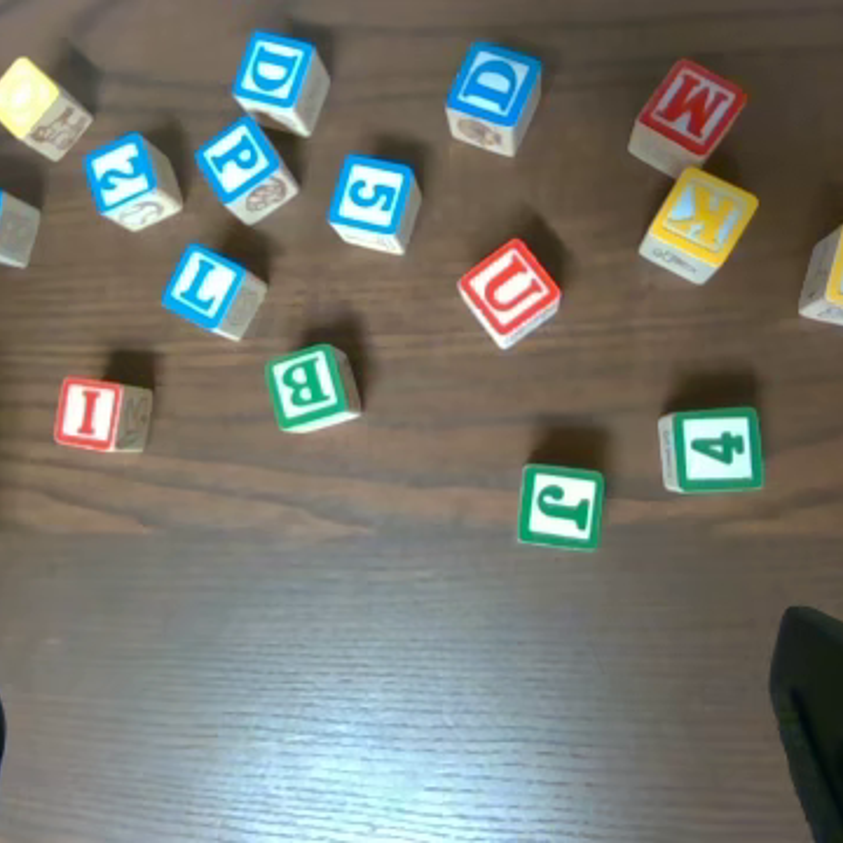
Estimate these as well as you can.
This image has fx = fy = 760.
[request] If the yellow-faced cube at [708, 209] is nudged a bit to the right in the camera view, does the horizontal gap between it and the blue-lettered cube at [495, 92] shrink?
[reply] no
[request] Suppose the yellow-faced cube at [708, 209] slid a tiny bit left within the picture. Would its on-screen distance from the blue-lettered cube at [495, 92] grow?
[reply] no
